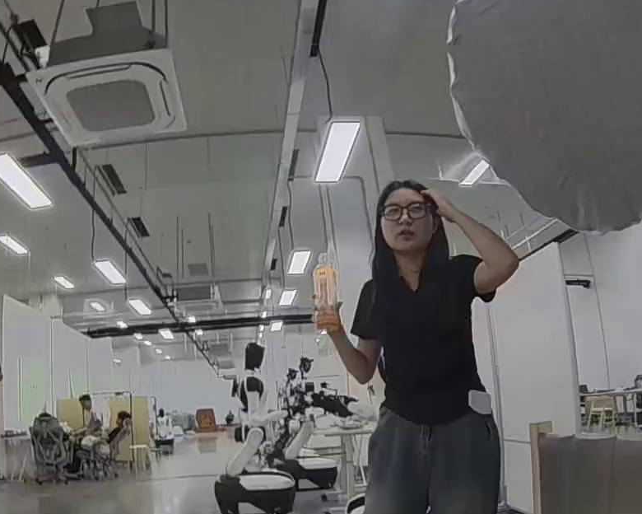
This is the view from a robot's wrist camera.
| estimated 3D distance, pixel (244, 306) to pixel (376, 163) | 3.81 metres |
| estimated 3D distance, pixel (191, 199) to pixel (76, 138) | 4.77 metres |
| pixel (262, 375) depth from viewpoint | 4.47 metres |
| pixel (376, 163) distance to camera | 7.38 metres |
| pixel (62, 191) camera depth | 7.03 metres |
| range to pixel (142, 150) | 7.25 metres |
| closer one (pixel (76, 138), pixel (191, 199)) | Pixel (76, 138) |
